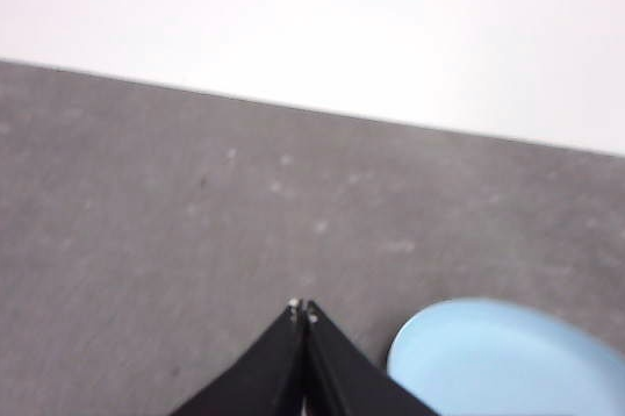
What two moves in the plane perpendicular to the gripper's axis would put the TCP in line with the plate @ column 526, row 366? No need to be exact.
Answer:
17 cm to the right, 17 cm down
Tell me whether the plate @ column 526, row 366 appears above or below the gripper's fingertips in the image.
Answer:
below
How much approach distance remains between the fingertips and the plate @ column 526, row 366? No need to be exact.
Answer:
21 cm
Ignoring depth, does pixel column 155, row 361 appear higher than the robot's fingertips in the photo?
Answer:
no
